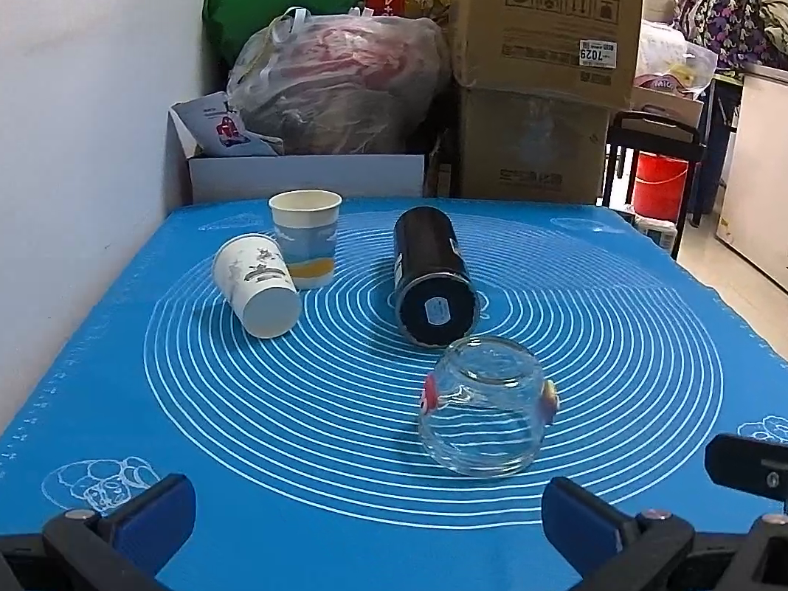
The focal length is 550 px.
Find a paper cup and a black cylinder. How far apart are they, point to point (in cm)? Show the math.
Paper cup: pixel (252, 276), depth ≈ 42.7 cm
Black cylinder: pixel (433, 290), depth ≈ 41.3 cm
Difference in the image plane ≈ 14.2 cm
Depth difference = 42.7 − 41.3 = 1.4 cm
Distance = √(difference in the image plane² + depth difference²) = √(14.2² + 1.4²) = 14.3 cm
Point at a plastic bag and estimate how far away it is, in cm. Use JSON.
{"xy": [322, 83], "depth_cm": 76.9}
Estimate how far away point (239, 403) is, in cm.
37.3
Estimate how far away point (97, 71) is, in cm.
47.9
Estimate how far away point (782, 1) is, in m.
1.414
